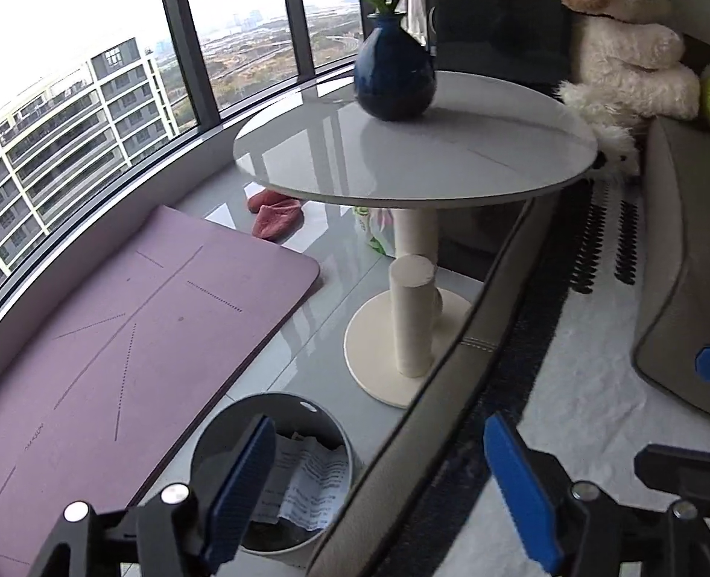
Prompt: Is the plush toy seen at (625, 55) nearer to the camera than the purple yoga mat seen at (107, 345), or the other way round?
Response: The plush toy is closer.

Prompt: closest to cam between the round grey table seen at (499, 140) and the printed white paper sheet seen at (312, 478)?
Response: The round grey table, I think.

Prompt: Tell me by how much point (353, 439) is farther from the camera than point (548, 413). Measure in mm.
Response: Point (353, 439) is 454 mm farther back.

